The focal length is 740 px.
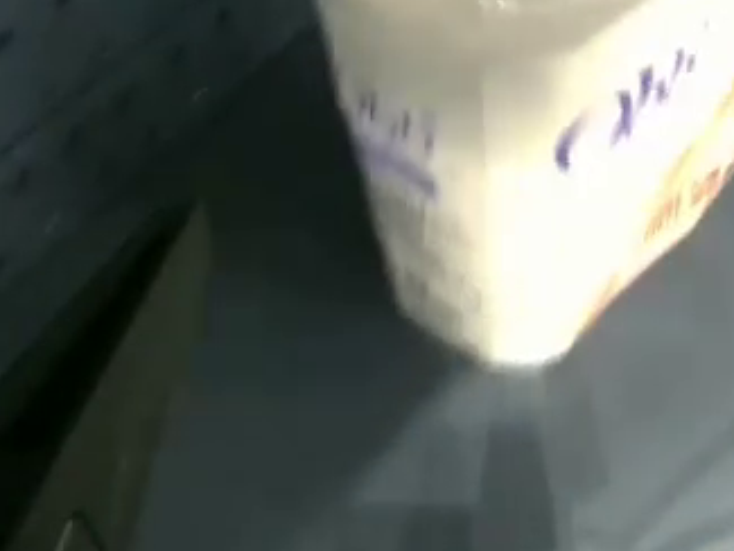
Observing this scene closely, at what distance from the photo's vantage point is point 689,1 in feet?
0.459

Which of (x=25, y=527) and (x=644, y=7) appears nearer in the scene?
(x=25, y=527)

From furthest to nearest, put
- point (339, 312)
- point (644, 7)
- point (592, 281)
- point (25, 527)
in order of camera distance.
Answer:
point (339, 312)
point (592, 281)
point (644, 7)
point (25, 527)

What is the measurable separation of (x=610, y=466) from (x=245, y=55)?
0.729 feet

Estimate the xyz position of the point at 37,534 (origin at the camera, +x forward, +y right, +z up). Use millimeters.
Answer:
(76, -32, -25)

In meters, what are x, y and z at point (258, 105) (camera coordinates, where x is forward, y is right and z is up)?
(0.327, -0.046, 0.073)

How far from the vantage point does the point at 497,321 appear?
0.231 m

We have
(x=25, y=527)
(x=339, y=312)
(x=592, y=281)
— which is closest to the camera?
(x=25, y=527)

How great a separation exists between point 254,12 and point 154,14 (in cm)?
4.5

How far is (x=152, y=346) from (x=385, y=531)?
17.3cm

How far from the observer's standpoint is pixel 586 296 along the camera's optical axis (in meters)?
0.238

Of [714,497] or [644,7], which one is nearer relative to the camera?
[644,7]

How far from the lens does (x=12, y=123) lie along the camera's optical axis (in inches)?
10.85

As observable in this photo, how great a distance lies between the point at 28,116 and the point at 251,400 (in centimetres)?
13.0

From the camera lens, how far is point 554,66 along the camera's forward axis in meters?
0.131

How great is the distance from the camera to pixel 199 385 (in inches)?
11.42

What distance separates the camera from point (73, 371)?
0.093 meters

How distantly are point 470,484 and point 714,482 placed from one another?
0.271ft

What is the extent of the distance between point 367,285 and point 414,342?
0.097ft

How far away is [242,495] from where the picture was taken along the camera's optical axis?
0.892 feet

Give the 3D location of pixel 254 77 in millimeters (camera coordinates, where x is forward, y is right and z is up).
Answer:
(332, -48, 86)

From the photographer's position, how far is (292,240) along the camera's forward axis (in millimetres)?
303

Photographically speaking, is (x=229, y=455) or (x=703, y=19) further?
(x=229, y=455)
